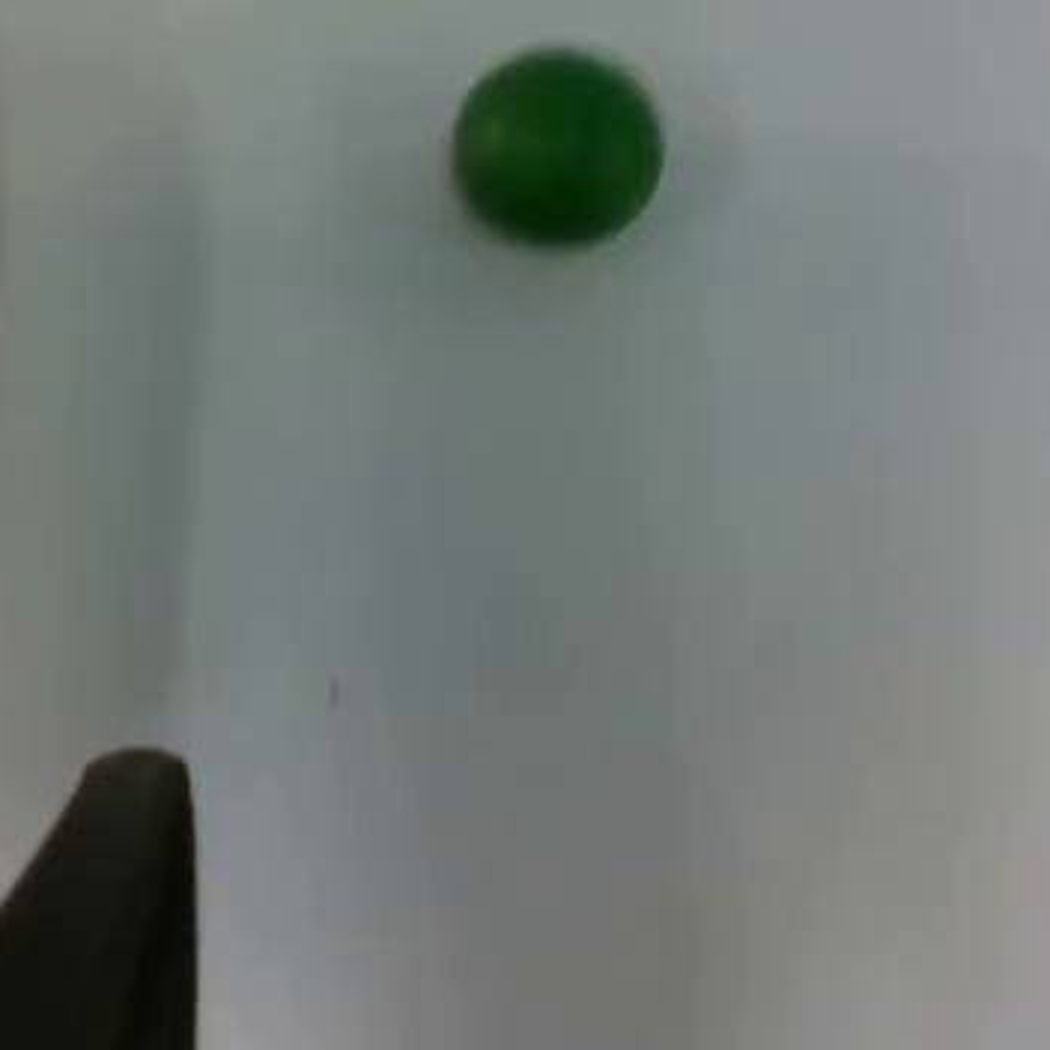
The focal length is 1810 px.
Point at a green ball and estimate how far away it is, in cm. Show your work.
Pixel: (559, 132)
Endpoints: (454, 147), (663, 147)
Apparent size = 663 - 454 = 209 px
True size ~ 4.3 cm
Distance from the camera = focal length * true size / apparent size = 1810 * 4.3 / 209 = 37.2 cm
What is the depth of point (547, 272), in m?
0.403
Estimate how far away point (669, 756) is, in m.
0.365
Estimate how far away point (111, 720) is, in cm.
36.9
